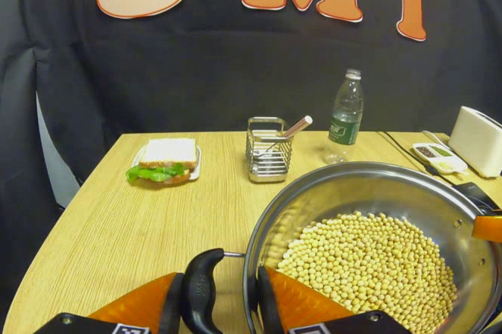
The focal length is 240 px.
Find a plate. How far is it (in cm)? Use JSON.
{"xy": [195, 173], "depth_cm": 46.5}
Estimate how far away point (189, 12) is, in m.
0.567
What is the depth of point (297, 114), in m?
0.746
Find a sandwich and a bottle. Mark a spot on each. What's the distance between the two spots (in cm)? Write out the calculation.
Sandwich: pixel (168, 159), depth ≈ 43.9 cm
Bottle: pixel (347, 110), depth ≈ 43.8 cm
Gap in the image plane ≈ 37.3 cm
Depth gap = 43.9 - 43.8 = 0.1 cm
Distance = sqrt(gap in the image plane^2 + depth gap^2) = sqrt(37.3^2 + 0.1^2) = 37.3 cm
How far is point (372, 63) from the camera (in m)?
0.617
